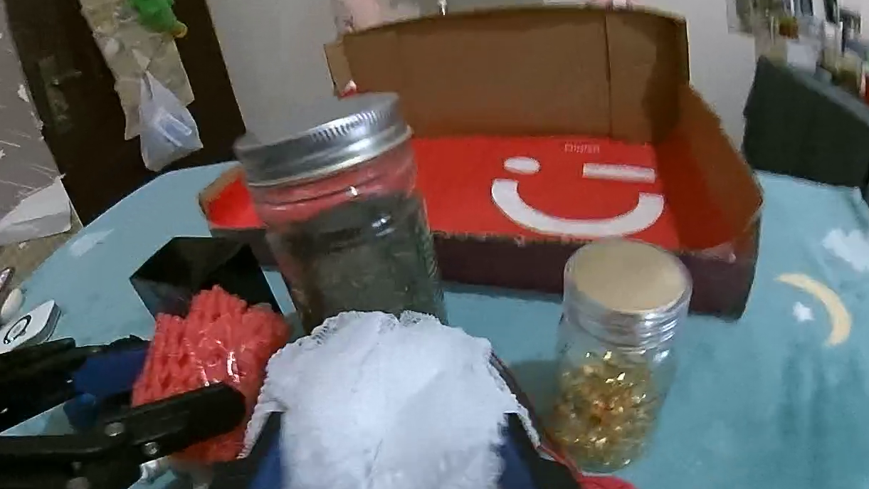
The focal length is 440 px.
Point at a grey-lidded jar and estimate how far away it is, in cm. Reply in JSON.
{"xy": [332, 173], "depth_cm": 11.4}
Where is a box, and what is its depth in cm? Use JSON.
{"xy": [562, 124], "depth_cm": 39.1}
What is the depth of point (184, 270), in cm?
20.1
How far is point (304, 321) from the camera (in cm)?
15.9
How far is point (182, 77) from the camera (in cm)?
129.1
